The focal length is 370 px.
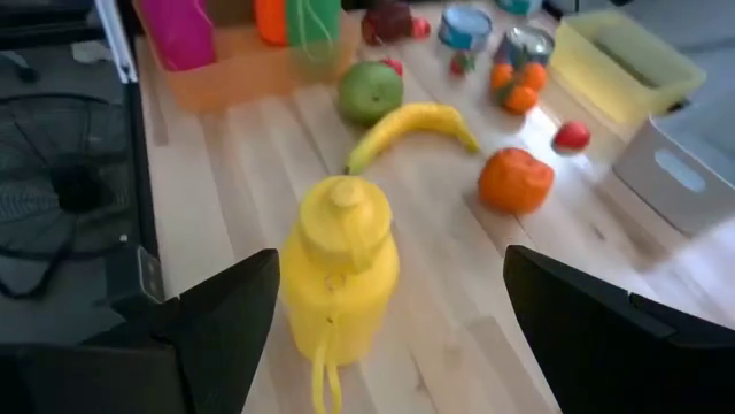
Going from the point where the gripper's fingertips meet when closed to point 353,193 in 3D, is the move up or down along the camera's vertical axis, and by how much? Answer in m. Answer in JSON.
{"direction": "up", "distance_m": 0.023}

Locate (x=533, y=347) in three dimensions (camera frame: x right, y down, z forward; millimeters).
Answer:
(42, 36, 93)

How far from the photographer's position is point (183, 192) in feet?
1.30

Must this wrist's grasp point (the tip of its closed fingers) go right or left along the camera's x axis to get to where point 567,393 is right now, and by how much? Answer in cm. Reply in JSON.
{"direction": "right", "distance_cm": 3.3}

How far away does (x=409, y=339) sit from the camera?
12.99 inches

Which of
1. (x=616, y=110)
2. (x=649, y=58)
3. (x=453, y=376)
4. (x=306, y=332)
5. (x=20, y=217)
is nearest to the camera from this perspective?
(x=306, y=332)

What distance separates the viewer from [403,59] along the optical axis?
58.0cm

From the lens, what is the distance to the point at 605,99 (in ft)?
1.76

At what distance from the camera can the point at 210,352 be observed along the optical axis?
69mm

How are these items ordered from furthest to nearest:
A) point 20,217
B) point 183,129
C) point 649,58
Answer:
point 20,217 > point 649,58 > point 183,129

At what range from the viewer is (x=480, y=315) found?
1.147 feet

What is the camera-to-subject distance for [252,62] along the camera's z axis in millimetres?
441

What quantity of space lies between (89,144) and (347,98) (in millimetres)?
842

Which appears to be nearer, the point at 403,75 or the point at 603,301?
the point at 603,301

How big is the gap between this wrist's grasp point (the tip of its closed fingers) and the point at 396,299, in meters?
0.25

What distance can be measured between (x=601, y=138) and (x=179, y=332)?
58.9 cm

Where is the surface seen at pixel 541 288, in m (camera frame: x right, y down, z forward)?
(0.042, 0.020, 0.089)

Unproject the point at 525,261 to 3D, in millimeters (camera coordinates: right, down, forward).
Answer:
(41, 15, 96)

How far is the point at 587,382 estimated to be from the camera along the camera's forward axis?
0.244 ft

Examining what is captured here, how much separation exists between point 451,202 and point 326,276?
0.26 m

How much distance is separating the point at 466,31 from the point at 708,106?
1.141ft

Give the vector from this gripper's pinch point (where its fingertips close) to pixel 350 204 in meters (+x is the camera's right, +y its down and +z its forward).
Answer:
(-0.018, -0.019, 0.067)

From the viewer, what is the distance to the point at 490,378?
1.040ft

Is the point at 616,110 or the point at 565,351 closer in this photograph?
the point at 565,351

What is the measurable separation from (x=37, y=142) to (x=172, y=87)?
0.74 meters

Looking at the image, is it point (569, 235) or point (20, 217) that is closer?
point (569, 235)

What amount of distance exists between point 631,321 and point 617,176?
0.50m
